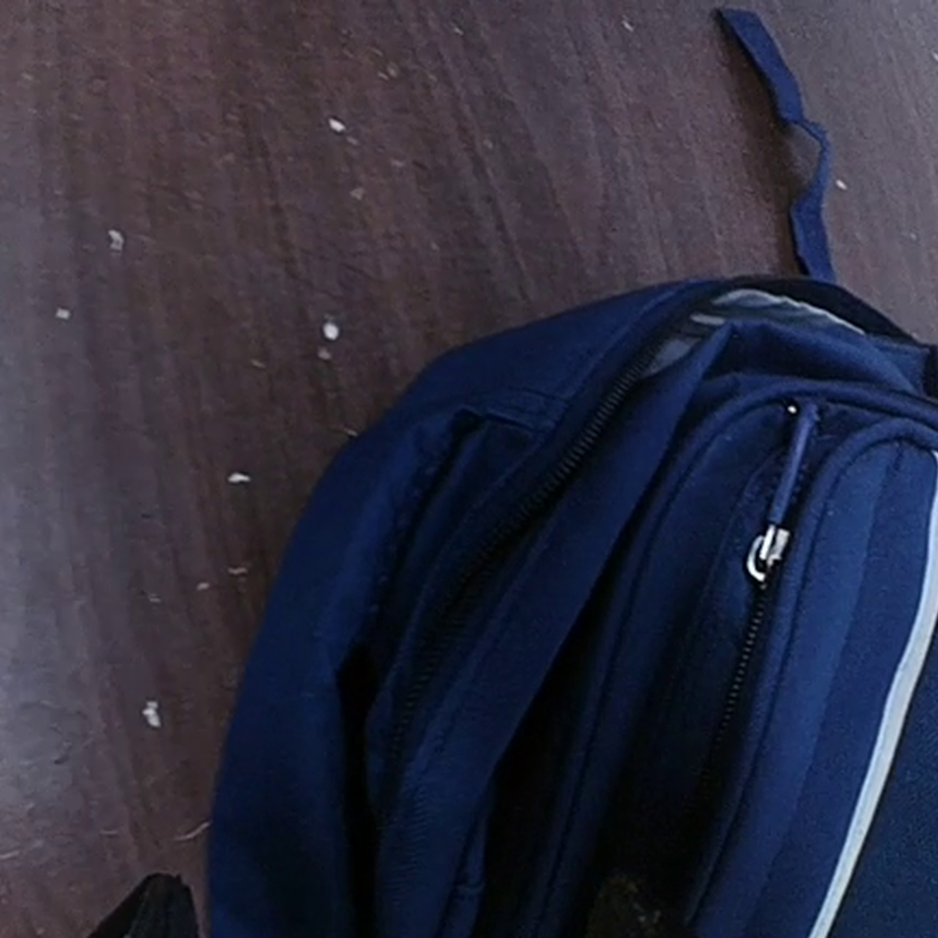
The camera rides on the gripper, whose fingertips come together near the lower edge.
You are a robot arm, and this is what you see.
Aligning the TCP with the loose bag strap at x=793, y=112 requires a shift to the right.
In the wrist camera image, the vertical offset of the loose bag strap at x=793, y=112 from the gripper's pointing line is 5.6 inches up.
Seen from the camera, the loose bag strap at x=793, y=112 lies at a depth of 9.3 inches.
